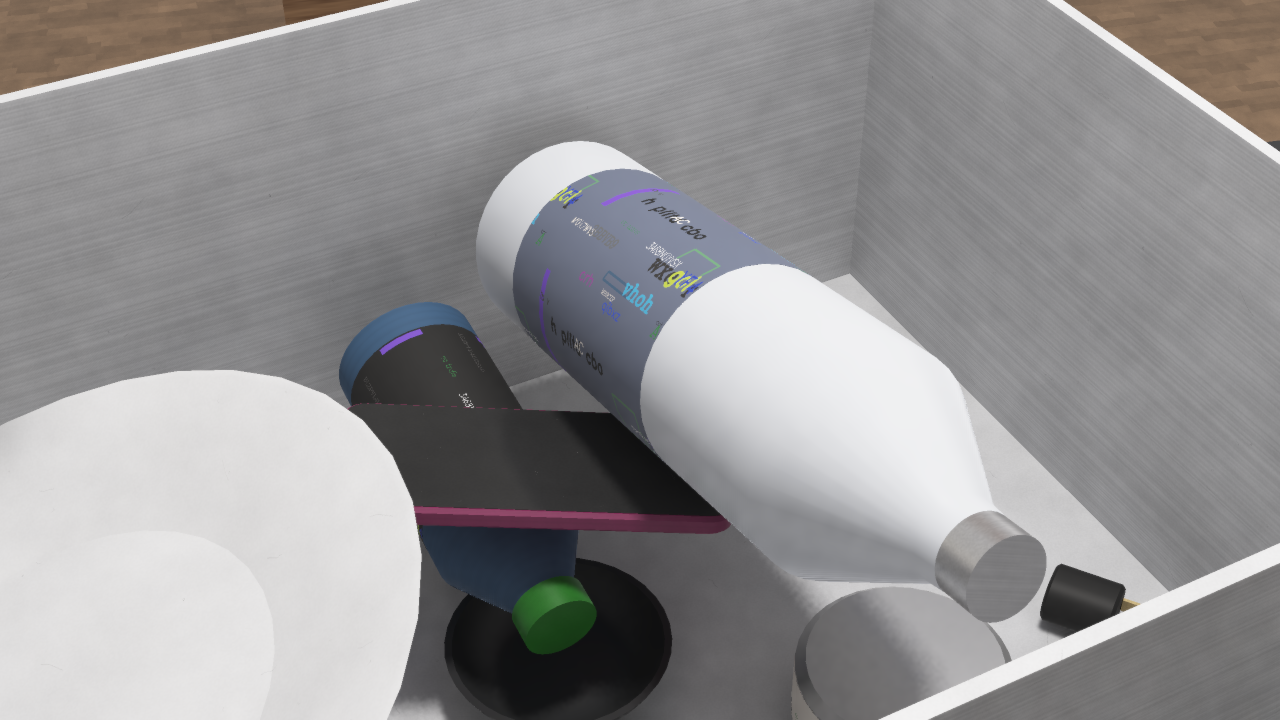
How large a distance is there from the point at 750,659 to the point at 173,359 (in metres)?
0.28

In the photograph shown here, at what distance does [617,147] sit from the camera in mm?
809

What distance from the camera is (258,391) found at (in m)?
0.57

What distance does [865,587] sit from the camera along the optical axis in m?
0.77

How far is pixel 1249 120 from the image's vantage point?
2603 millimetres

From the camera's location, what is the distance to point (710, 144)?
835 mm

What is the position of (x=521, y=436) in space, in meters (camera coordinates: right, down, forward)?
(-0.047, 0.030, 0.700)

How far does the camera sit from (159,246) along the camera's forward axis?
2.381 feet

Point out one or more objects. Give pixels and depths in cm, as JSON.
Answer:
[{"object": "plug", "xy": [1082, 599], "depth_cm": 73.2}, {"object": "bottle", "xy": [753, 381], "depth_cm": 58.8}]

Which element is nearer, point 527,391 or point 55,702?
point 55,702

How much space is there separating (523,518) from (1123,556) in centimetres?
28.3

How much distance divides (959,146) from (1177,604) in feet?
1.22

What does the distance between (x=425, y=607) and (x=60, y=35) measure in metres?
2.29

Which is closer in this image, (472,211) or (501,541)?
(501,541)

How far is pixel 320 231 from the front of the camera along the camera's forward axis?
759 millimetres

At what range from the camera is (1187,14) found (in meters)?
2.84

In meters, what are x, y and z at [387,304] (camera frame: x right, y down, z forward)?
(-0.113, -0.025, 0.800)
